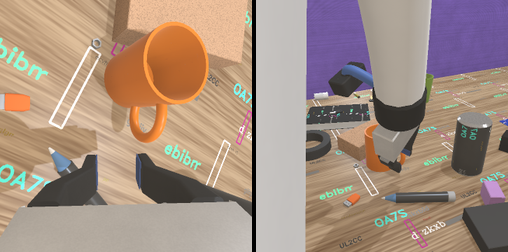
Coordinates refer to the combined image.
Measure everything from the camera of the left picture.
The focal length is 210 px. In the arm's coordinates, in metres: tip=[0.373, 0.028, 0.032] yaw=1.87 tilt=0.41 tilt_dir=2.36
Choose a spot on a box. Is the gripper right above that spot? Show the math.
Box: pixel (197, 14)
Where the gripper would land: (90, 152)
Offset right in the image ≈ 0.117 m
Offset up in the image ≈ 0.153 m
Image right, in the arm's axes = (cos(yaw), sin(yaw)) = (cos(1.87), sin(1.87)) = (-0.295, 0.956)
Image up, in the arm's axes = (-sin(yaw), cos(yaw)) = (-0.956, -0.295)
Move = offset right × image right + offset up × image up = 0.117 × (-0.295, 0.956) + 0.153 × (-0.956, -0.295) = (-0.181, 0.067) m
Goal = tip + move = (0.373, 0.028) + (-0.181, 0.067) = (0.192, 0.095) m
Length of the move = √((-0.181)² + 0.067²) = 0.193 m
Lined up (within 0.02 m)? 0.193 ≥ 0.02, so no
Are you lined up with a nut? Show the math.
Nut: pixel (98, 42)
Where the gripper would land: (90, 152)
Offset right in the image ≈ 0.012 m
Offset up in the image ≈ 0.122 m
Image right, in the arm's axes = (cos(yaw), sin(yaw)) = (cos(1.87), sin(1.87)) = (-0.295, 0.956)
Image up, in the arm's axes = (-sin(yaw), cos(yaw)) = (-0.956, -0.295)
Move = offset right × image right + offset up × image up = 0.012 × (-0.295, 0.956) + 0.122 × (-0.956, -0.295) = (-0.120, -0.025) m
Goal = tip + move = (0.373, 0.028) + (-0.120, -0.025) = (0.253, 0.003) m
Length of the move = √((-0.120)² + (-0.025)²) = 0.123 m
Lined up (within 0.02 m)? 0.123 ≥ 0.02, so no
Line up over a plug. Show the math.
Plug: pixel (12, 102)
Where the gripper would land: (90, 152)
Offset right in the image ≈ -0.077 m
Offset up in the image ≈ 0.055 m
Image right, in the arm's axes = (cos(yaw), sin(yaw)) = (cos(1.87), sin(1.87)) = (-0.295, 0.956)
Image up, in the arm's axes = (-sin(yaw), cos(yaw)) = (-0.956, -0.295)
Move = offset right × image right + offset up × image up = -0.077 × (-0.295, 0.956) + 0.055 × (-0.956, -0.295) = (-0.030, -0.090) m
Goal = tip + move = (0.373, 0.028) + (-0.030, -0.090) = (0.343, -0.062) m
Length of the move = √((-0.030)² + (-0.090)²) = 0.095 m
Lined up to begin with (within 0.02 m)? 0.095 ≥ 0.02, so no
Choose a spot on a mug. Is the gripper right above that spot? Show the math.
Mug: pixel (166, 71)
Where the gripper would land: (90, 152)
Offset right in the image ≈ 0.082 m
Offset up in the image ≈ 0.089 m
Image right, in the arm's axes = (cos(yaw), sin(yaw)) = (cos(1.87), sin(1.87)) = (-0.295, 0.956)
Image up, in the arm's axes = (-sin(yaw), cos(yaw)) = (-0.956, -0.295)
Move = offset right × image right + offset up × image up = 0.082 × (-0.295, 0.956) + 0.089 × (-0.956, -0.295) = (-0.109, 0.052) m
Goal = tip + move = (0.373, 0.028) + (-0.109, 0.052) = (0.264, 0.080) m
Length of the move = √((-0.109)² + 0.052²) = 0.121 m
Lined up (within 0.02 m)? 0.121 ≥ 0.02, so no
